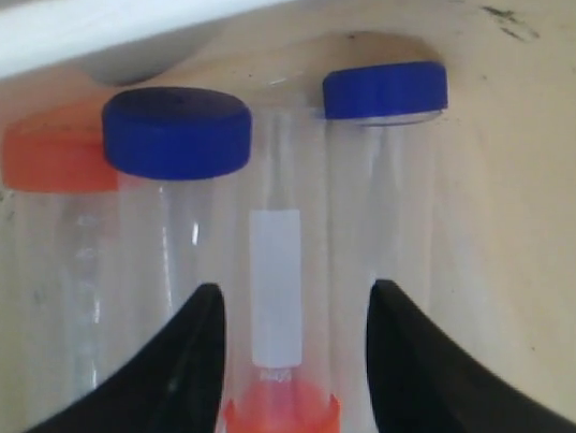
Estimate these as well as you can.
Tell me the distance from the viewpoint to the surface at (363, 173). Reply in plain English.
Looking through the camera, the surface at (363, 173) is about 16.2 cm away.
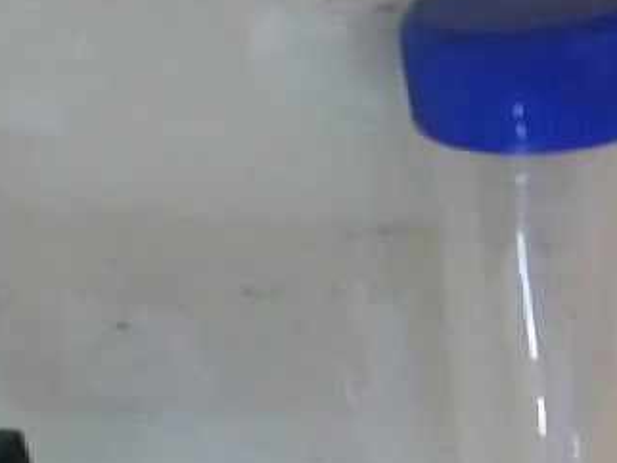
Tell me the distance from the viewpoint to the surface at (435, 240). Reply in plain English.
Looking through the camera, the surface at (435, 240) is about 12.4 cm away.
